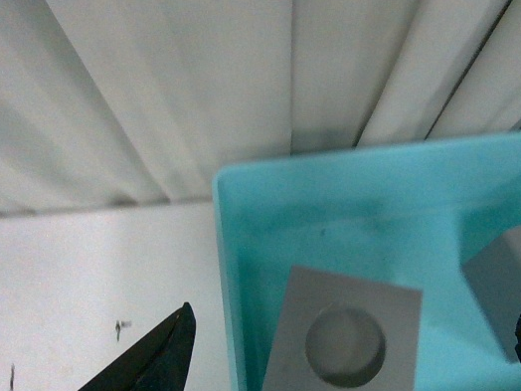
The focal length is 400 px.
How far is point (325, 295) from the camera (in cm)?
25.7
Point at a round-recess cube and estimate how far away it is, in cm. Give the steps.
Pixel: (296, 382)
Edges: (274, 336), (416, 365)
Size in the image = √((416 − 274)² + (365 − 336)²) = 145 px
True size ≈ 8.8 cm
Distance from the camera = focal length × true size ÷ size in the image = 400 × 8.8 ÷ 145 = 24.3 cm
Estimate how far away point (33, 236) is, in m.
0.355
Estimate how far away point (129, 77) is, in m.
0.203
